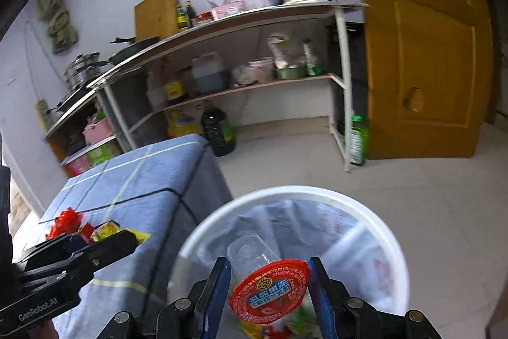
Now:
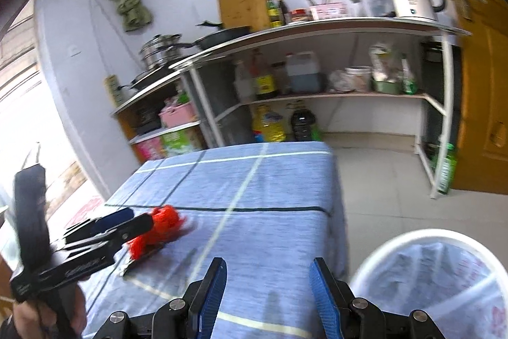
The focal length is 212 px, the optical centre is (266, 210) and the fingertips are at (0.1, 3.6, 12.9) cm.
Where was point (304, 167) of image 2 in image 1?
[171, 158]
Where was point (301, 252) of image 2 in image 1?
[147, 225]
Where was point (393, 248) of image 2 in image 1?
[228, 211]
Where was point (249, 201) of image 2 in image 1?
[126, 195]
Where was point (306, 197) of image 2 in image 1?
[162, 182]
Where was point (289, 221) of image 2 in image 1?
[145, 204]
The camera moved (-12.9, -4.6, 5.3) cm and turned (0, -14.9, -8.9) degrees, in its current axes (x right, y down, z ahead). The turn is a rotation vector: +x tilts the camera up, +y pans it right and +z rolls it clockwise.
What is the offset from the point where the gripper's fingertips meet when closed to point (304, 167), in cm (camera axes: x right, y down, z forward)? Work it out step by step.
In image 1: (171, 158)
Lens distortion: too large to triangulate
Depth by eye ≈ 35.2 cm
Right of the camera ≈ 6.5 cm
Down from the camera ≈ -7.4 cm
Offset = (right, down, depth) - fingertips = (6.5, -7.4, 35.2) - (0.1, 3.6, 12.9) = (6.4, -11.0, 22.3) cm
Would closing now pinch that exact spot? no
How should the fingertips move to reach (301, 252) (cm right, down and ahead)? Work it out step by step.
In image 1: (147, 225)
Lens distortion: too large to triangulate
Depth by eye ≈ 22.8 cm
Right of the camera ≈ 3.9 cm
Down from the camera ≈ 4.6 cm
Offset = (right, down, depth) - fingertips = (3.9, 4.6, 22.8) - (0.1, 3.6, 12.9) = (3.8, 1.0, 9.9) cm
Would closing now pinch that exact spot? no
